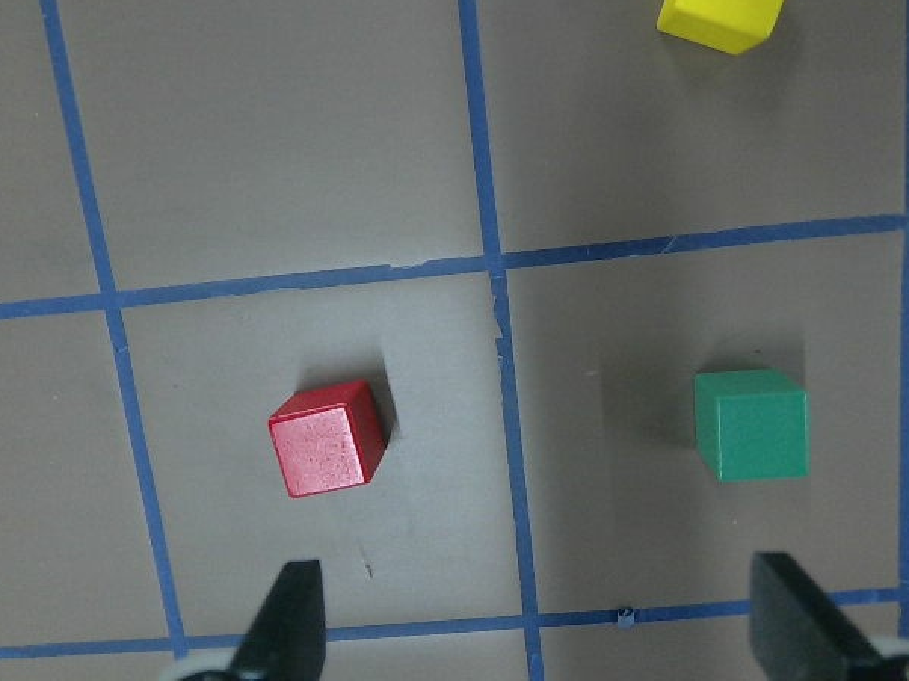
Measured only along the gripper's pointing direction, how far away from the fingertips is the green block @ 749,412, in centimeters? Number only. 21.8
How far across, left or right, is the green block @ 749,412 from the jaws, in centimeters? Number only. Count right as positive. +13.3
